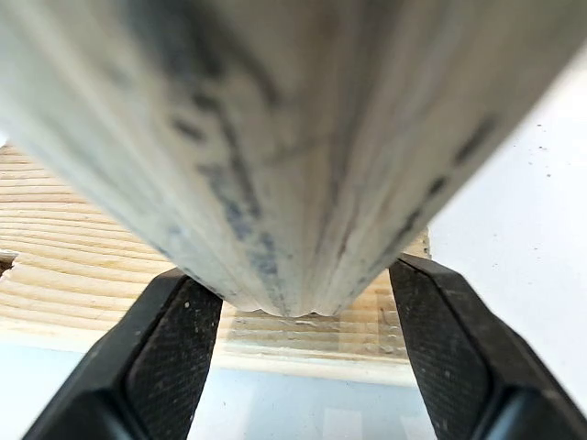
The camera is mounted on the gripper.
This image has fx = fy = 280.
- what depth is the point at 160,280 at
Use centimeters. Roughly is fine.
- 7 cm
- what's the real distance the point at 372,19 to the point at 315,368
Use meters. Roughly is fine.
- 0.11 m
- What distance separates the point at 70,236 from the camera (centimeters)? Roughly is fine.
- 13 cm
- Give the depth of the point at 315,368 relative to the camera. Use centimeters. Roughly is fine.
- 11 cm
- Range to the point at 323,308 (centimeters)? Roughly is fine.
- 9 cm
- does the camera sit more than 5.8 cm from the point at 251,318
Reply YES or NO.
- YES
